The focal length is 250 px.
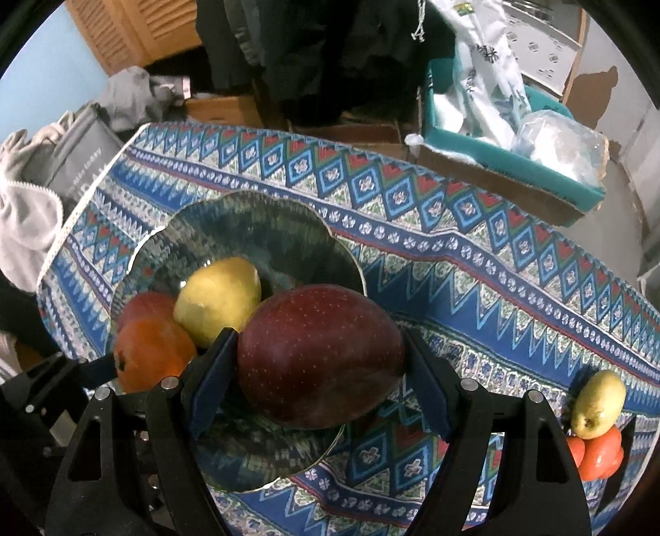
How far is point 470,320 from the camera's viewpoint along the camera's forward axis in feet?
0.534

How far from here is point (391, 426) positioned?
0.465ft

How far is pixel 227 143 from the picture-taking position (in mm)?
288

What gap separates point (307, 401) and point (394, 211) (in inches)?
7.26

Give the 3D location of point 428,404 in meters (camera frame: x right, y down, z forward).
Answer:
(0.040, 0.050, 0.076)

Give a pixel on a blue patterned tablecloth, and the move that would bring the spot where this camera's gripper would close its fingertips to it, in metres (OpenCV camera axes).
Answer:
(474, 297), offset (0.118, -0.013, 0.038)

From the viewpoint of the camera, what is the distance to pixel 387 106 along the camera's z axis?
52.7 centimetres

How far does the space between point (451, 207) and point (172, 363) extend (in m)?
0.236

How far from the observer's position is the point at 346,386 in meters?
0.090

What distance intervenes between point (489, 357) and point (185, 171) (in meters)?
0.399

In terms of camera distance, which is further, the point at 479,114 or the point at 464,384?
the point at 479,114

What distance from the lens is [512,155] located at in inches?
9.91

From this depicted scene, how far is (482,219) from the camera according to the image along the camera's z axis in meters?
0.182

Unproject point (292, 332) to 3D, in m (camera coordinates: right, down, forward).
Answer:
(-0.009, 0.024, 0.089)

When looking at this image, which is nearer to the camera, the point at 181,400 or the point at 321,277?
the point at 181,400

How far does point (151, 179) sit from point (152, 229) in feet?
0.317

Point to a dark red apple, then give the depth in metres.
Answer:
[320,355], 0.086 metres

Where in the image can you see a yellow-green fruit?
(600, 402)

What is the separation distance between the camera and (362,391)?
9.4cm

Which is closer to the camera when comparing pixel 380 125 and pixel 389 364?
pixel 389 364
